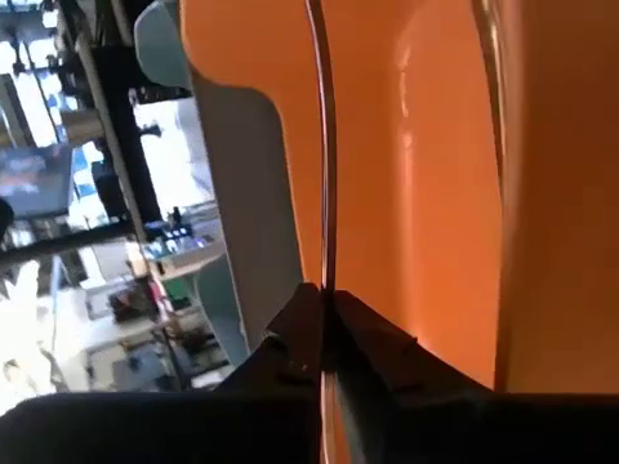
How much distance separates the camera from the spot at (23, 183)?
Options: 0.942 meters | 1.434 meters | 2.182 meters
0.942 meters
At what distance from the camera does the spot at (353, 205) appear?
Options: 0.079 meters | 0.145 meters | 0.268 meters | 0.495 meters
0.268 meters
Estimate the real-world distance between the spot at (99, 49) and the spot at (373, 94).
Options: 0.790 meters | 1.251 meters
0.790 meters
how far away is the spot at (23, 183) from the spot at (392, 335)
Options: 1.901 meters | 1.108 meters | 3.263 meters | 5.598 meters
1.108 meters
Order the spot at (392, 335) and the spot at (99, 49) by distance to the camera: which is closest?
Options: the spot at (99, 49) | the spot at (392, 335)
the spot at (392, 335)
